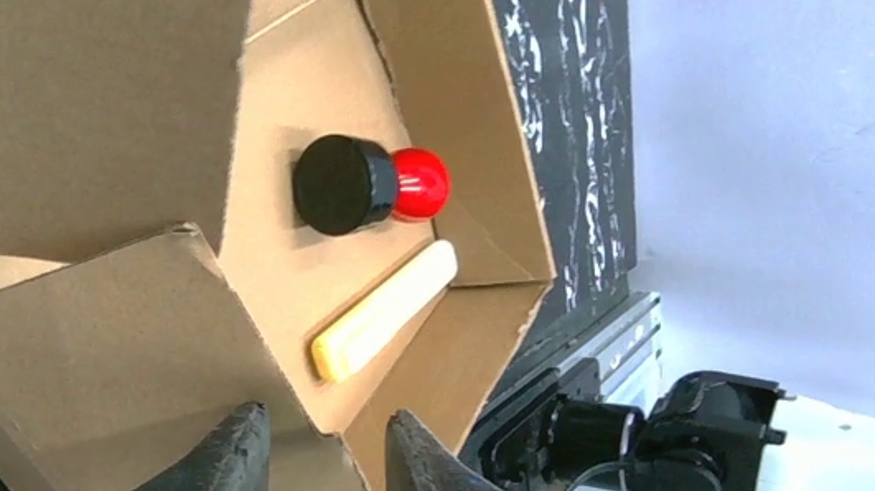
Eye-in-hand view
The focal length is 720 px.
71 mm wide hole, the black cap pass or not
Yes or no?

yes

Which one is less deep in the scene, the yellow-capped marker or the cardboard located at (107, 89)?

the cardboard

Depth to the black cap, please. (in millimetres) No need to be exact.

292 mm

